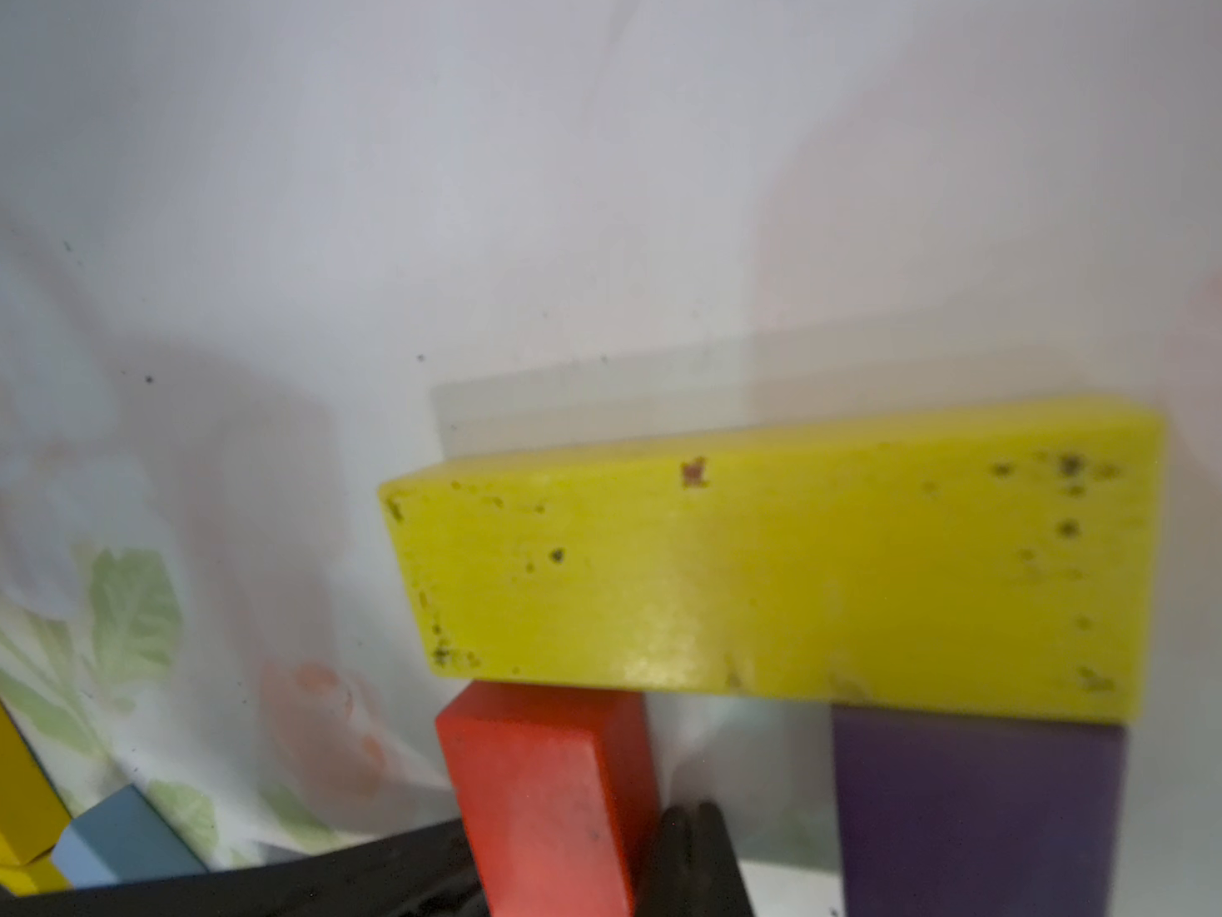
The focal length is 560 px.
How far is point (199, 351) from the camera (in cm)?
10.1
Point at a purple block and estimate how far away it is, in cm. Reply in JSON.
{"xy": [978, 808], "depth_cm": 6.3}
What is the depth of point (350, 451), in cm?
9.7
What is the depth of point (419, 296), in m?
0.082
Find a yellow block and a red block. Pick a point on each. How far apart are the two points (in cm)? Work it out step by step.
Yellow block: pixel (916, 561), depth ≈ 5.7 cm
Red block: pixel (550, 763), depth ≈ 7.9 cm
Difference in the image plane ≈ 5.1 cm
Depth difference = 7.9 - 5.7 = 2.2 cm
Straight-line distance = sqrt(difference in the image plane^2 + depth difference^2) = sqrt(5.1^2 + 2.2^2) = 5.6 cm
